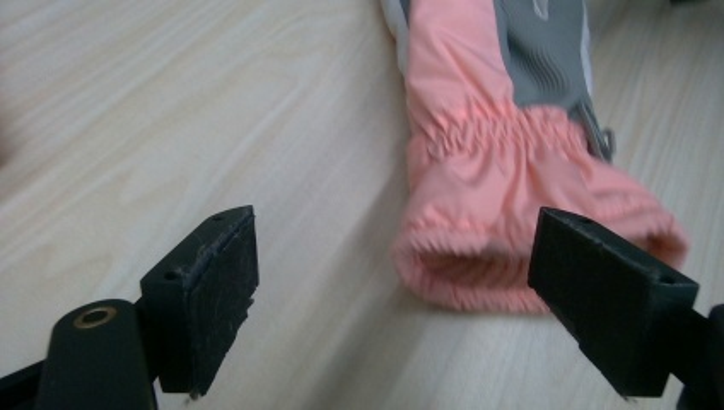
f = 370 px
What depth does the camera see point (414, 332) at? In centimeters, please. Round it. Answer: about 14 cm
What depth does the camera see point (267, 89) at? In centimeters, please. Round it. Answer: about 18 cm
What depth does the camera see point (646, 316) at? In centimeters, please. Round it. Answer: about 6 cm
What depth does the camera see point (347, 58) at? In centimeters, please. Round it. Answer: about 20 cm
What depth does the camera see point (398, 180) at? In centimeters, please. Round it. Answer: about 17 cm
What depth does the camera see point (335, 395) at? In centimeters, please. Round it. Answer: about 13 cm
